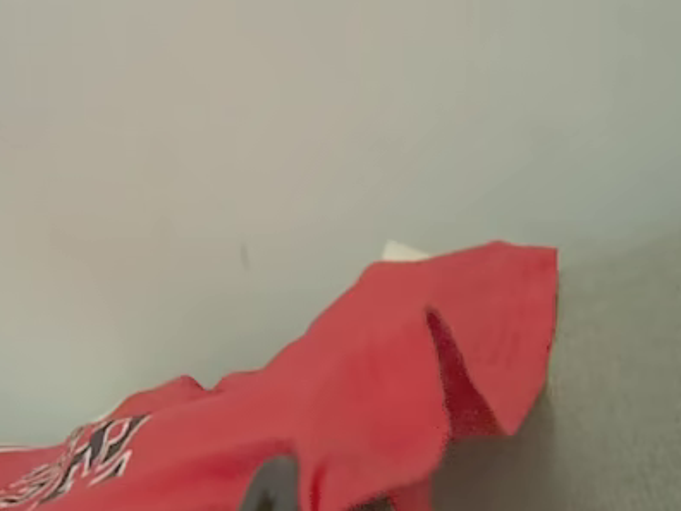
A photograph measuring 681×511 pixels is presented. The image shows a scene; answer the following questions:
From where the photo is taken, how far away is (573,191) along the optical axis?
1.510ft

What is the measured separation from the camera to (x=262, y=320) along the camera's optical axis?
527mm

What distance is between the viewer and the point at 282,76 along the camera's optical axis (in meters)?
0.461

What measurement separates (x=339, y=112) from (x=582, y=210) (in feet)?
0.451

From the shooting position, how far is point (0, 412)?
0.595 metres

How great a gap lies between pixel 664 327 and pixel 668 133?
0.188 metres

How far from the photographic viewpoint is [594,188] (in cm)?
45.7

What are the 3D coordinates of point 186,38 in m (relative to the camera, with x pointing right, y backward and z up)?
(-0.077, -0.461, 0.105)

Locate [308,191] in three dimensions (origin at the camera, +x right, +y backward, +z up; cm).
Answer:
(-1.7, -48.6, 3.3)

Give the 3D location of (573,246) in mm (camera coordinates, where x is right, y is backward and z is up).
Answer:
(128, -471, 4)

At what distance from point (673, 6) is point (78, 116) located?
1.000 ft

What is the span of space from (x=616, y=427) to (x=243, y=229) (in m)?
0.300

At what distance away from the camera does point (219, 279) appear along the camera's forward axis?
51.9 centimetres

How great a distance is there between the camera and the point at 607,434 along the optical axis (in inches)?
9.50

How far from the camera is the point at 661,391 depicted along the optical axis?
0.250 m

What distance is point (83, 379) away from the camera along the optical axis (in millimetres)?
570

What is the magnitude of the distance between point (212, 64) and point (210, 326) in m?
0.156
